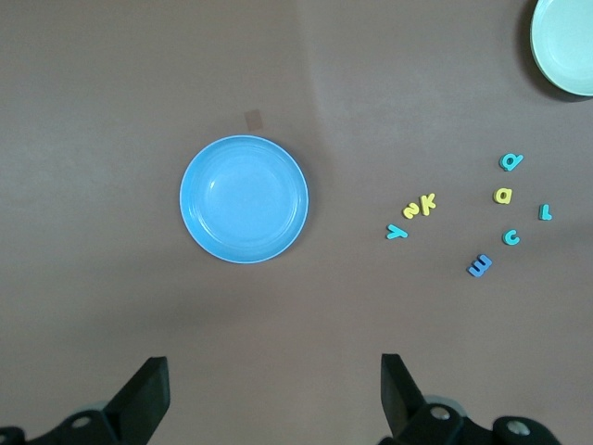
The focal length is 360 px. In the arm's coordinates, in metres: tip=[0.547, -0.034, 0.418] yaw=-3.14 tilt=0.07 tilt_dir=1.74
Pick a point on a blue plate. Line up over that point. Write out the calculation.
Blue plate: at (244, 198)
Spot straight below the gripper: (290, 225)
Gap right in the image ≈ -0.073 m
Gap up in the image ≈ 0.043 m
Image right, in the arm's axes = (cos(yaw), sin(yaw)) = (cos(-3.14), sin(-3.14)) = (-1.000, -0.002)
Image up, in the arm's axes = (-sin(yaw), cos(yaw)) = (0.002, -1.000)
Move = gap right × image right + gap up × image up = -0.073 × (-1.000, -0.002) + 0.043 × (0.002, -1.000) = (0.073, -0.043) m
Goal = tip + move = (0.547, -0.034) + (0.073, -0.043) = (0.620, -0.077) m
Length of the move = √(0.073² + (-0.043)²) = 0.085 m
Lined up before the move (within 0.02 m)? 0.085 ≥ 0.02, so no
